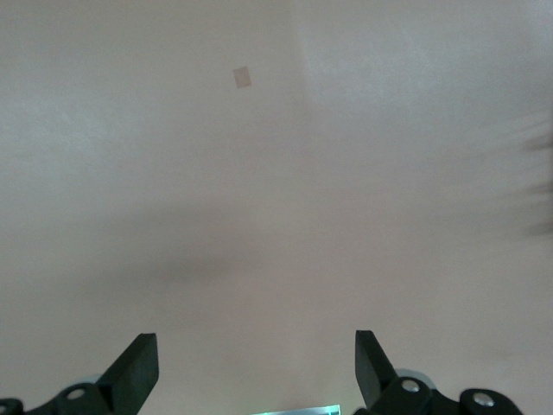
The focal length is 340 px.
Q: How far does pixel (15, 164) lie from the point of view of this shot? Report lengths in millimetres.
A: Around 563 mm
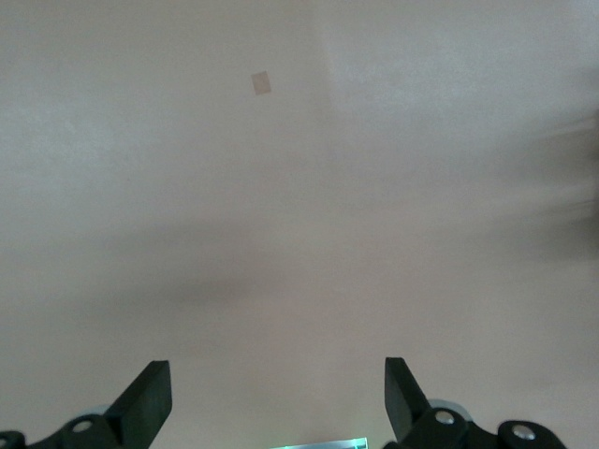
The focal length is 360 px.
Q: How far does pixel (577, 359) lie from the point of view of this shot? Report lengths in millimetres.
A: Around 641 mm
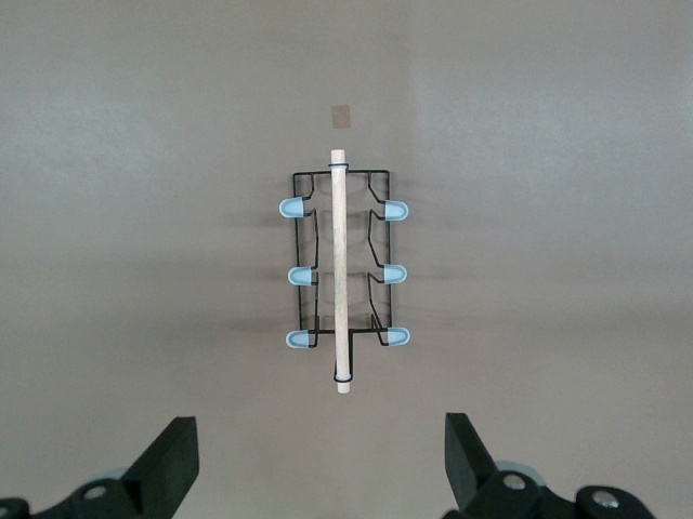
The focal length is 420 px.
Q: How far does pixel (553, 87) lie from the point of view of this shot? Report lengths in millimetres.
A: Around 558 mm
